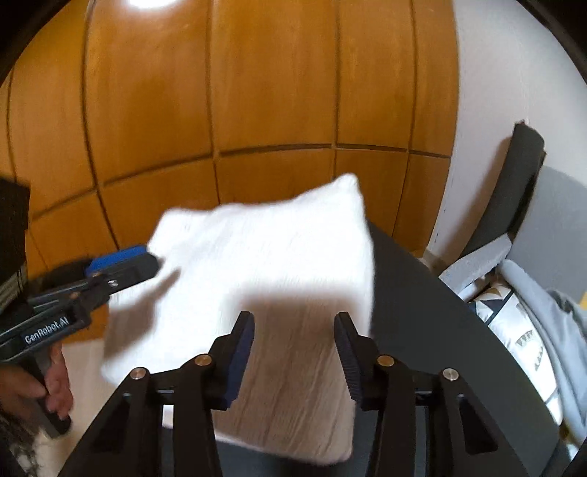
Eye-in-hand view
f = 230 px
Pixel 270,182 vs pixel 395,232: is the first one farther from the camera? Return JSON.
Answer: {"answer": false}
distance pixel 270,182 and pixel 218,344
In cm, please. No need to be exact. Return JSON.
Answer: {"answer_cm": 69}
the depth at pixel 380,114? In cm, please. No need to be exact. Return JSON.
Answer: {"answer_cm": 68}
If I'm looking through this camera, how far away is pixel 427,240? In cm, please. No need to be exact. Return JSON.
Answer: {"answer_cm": 125}
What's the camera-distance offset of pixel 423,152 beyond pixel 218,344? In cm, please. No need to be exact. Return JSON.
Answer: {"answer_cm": 76}
